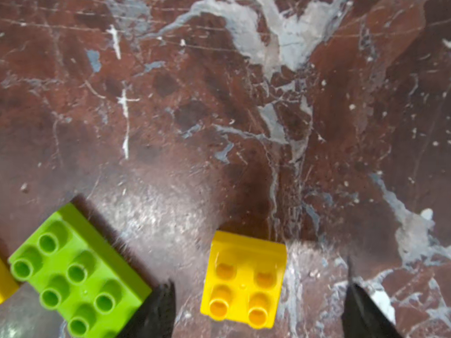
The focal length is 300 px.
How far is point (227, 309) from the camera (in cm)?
12.2
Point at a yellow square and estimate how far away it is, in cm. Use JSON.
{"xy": [246, 269], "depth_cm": 12.2}
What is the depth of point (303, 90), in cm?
12.2
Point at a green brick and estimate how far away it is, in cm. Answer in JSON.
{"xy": [65, 260], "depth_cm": 12.7}
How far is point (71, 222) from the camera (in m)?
0.126
